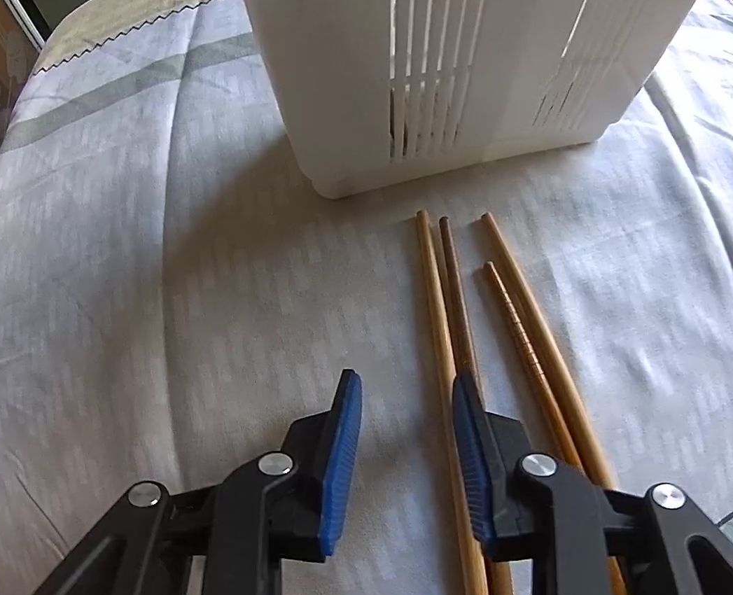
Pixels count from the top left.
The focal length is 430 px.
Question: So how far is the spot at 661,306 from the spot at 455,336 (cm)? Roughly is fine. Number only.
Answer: 9

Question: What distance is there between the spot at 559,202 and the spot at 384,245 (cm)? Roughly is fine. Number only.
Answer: 7

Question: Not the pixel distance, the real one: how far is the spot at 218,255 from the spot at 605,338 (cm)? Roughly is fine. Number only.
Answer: 15

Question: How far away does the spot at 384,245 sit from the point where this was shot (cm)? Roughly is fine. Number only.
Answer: 15

